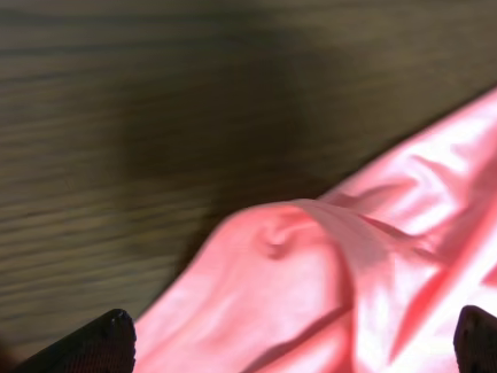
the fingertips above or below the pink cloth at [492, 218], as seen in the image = below
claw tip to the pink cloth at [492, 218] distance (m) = 0.133
